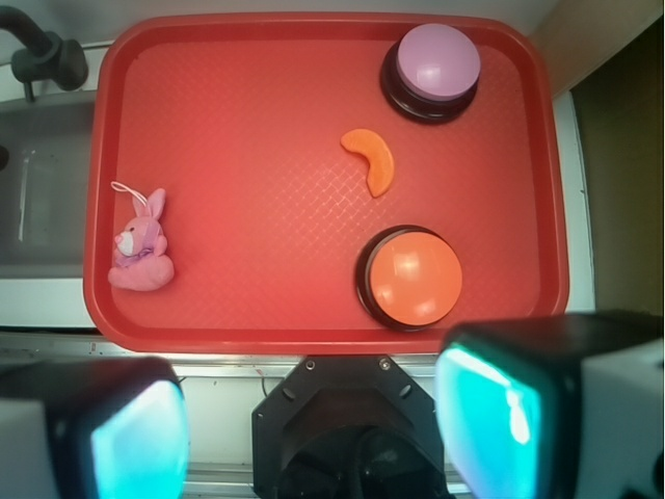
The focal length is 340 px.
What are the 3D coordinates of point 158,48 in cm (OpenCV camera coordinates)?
(-14.5, -19.0, 30.2)

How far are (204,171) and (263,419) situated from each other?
0.206 m

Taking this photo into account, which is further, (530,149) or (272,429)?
(530,149)

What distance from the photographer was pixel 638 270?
0.252 meters

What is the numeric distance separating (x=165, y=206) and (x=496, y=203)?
28.6 centimetres

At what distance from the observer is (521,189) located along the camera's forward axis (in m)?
0.295

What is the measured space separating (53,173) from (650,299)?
512 mm

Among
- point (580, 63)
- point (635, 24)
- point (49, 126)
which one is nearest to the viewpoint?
point (635, 24)

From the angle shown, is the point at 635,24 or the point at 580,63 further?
the point at 580,63

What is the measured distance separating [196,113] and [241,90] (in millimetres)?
44

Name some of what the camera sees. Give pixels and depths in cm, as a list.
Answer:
- orange button (415, 276): 25.5 cm
- orange-slice toy (371, 159): 28.4 cm

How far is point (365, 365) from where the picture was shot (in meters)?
0.266

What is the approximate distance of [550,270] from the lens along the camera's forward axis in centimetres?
28.0

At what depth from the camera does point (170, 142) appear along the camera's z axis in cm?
29.5

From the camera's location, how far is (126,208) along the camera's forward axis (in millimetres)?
289

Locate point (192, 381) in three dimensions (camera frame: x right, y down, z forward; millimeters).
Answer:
(-103, 106, 282)

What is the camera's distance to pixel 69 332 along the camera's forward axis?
0.283 m

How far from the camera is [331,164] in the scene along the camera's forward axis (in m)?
0.295
